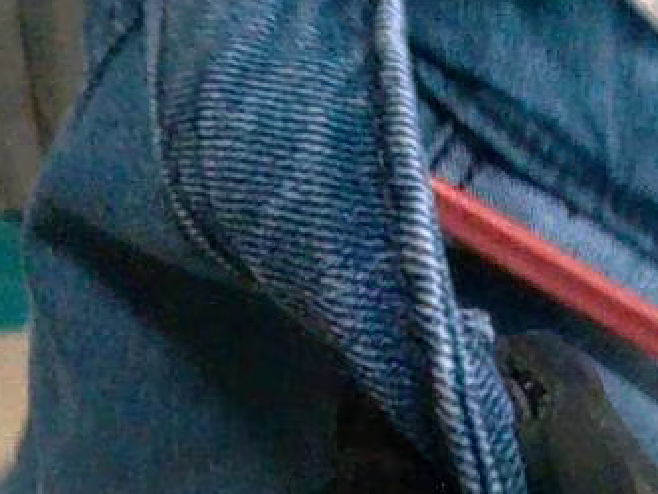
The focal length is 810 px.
camera depth of pixel (x=623, y=149) ... 4 inches
camera depth of pixel (x=161, y=122) ... 4 inches
pixel (x=512, y=469) or pixel (x=102, y=415) nearer camera ... Pixel (x=512, y=469)
true distance pixel (x=512, y=469) to pixel (x=102, y=415) ... 4 inches
